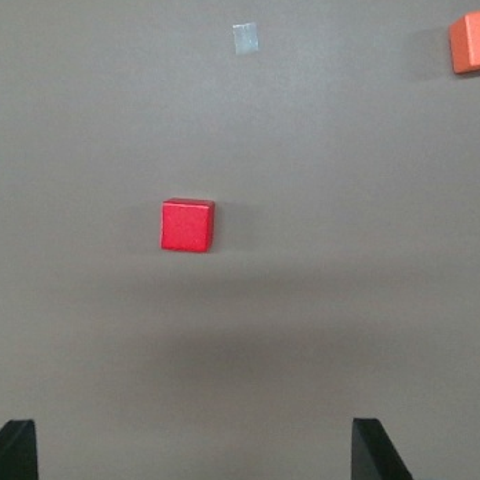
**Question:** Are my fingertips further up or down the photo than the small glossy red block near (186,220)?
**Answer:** down

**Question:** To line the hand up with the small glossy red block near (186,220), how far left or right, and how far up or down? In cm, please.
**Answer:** 3.3 cm to the left, 3.8 cm up

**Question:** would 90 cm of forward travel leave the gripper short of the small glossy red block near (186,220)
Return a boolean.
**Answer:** false

